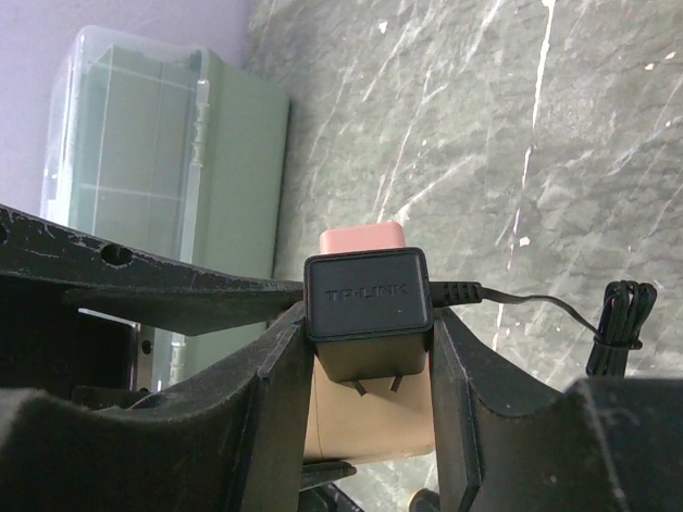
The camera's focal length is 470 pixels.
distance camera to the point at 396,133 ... 41.0 cm
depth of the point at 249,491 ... 7.8 cm
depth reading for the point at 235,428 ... 7.2 cm
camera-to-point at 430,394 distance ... 16.3 cm
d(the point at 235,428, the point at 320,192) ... 44.1 cm
